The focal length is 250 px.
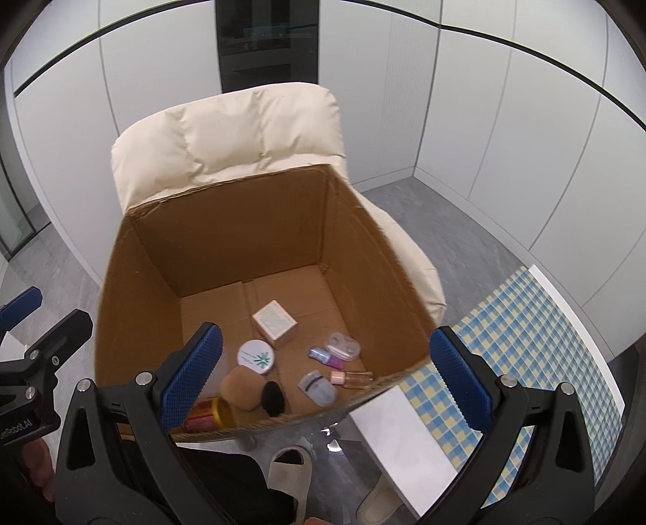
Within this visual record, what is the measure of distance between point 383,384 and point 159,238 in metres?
0.335

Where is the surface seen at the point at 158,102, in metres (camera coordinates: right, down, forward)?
(-0.517, -0.473, 0.536)

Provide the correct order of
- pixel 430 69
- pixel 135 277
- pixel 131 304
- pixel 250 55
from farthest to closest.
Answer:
pixel 430 69 > pixel 250 55 > pixel 135 277 > pixel 131 304

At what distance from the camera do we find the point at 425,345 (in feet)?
0.646

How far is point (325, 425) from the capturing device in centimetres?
61.9

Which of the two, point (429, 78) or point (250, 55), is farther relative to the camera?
point (429, 78)

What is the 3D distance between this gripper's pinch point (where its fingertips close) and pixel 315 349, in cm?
24.9

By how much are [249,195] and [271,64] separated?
672 mm

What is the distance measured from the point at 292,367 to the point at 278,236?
0.206 meters

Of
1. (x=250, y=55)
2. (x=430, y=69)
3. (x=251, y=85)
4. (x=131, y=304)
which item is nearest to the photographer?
(x=131, y=304)

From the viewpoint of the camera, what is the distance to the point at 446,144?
1208mm

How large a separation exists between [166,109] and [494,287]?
1.336 metres

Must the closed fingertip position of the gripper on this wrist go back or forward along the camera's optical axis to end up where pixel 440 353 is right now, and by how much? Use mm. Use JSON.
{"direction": "back", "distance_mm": 38}

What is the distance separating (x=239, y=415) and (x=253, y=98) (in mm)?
584

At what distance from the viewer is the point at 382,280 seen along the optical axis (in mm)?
269

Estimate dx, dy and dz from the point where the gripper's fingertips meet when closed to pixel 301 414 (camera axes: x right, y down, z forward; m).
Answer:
(-0.015, 0.064, 0.003)

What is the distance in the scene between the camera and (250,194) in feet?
1.038

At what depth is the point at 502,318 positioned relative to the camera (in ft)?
1.175

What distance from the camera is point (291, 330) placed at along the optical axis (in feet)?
1.138

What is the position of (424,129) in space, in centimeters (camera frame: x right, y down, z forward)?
(61.1, -76.1, 128.5)

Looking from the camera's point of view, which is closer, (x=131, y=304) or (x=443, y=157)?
(x=131, y=304)

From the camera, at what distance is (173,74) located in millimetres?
500

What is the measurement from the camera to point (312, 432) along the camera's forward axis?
0.602 meters

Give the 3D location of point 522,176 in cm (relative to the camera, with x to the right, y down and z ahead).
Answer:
(96.3, -37.9, 87.7)

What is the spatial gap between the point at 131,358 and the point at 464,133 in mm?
1514

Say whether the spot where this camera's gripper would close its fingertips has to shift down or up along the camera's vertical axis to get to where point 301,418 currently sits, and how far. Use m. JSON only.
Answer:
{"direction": "down", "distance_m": 0.070}

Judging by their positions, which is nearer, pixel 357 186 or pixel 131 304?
pixel 131 304
